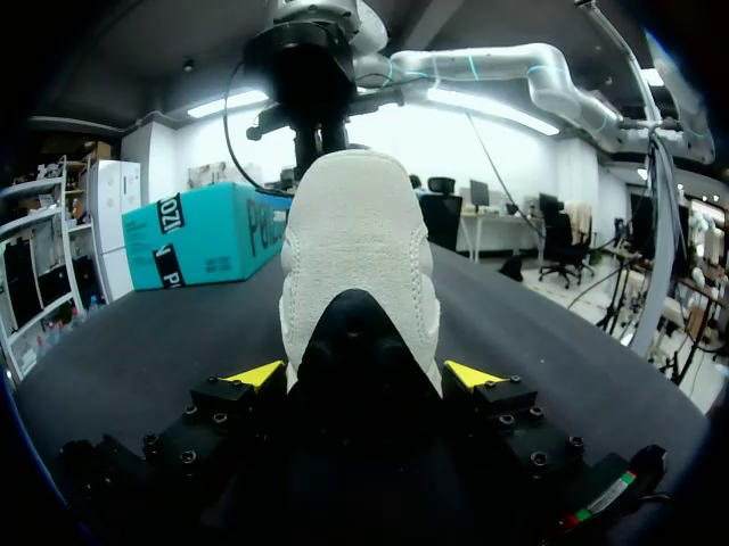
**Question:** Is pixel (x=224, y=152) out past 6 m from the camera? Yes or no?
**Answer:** no

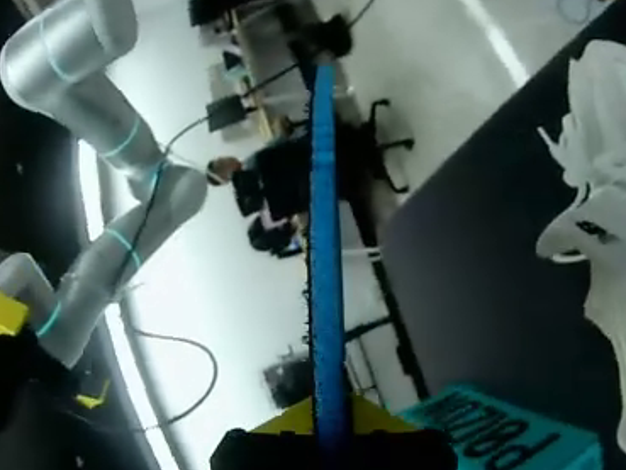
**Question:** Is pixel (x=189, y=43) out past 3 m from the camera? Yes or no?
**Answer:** yes

